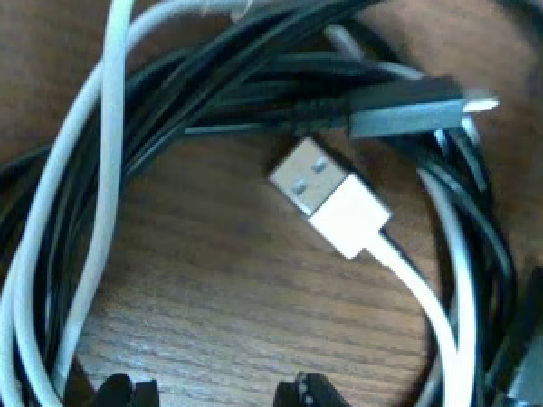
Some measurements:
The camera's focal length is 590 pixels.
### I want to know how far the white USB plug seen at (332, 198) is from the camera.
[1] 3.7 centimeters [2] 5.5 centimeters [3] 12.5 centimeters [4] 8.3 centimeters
3

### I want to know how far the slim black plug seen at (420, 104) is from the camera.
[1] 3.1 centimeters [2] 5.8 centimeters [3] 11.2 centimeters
3

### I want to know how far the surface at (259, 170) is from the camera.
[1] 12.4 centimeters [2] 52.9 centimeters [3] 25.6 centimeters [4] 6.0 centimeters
1

